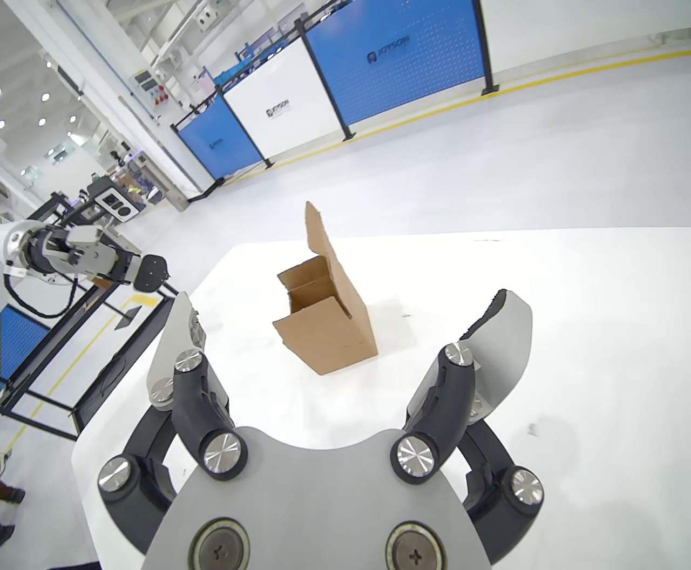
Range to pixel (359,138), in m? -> about 2.724 m
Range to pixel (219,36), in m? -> about 3.349 m
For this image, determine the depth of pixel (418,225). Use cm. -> about 141.3 cm
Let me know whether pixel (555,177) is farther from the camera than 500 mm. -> yep
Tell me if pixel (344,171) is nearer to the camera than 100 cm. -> nope
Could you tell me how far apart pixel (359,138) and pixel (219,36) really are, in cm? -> about 262.2 cm
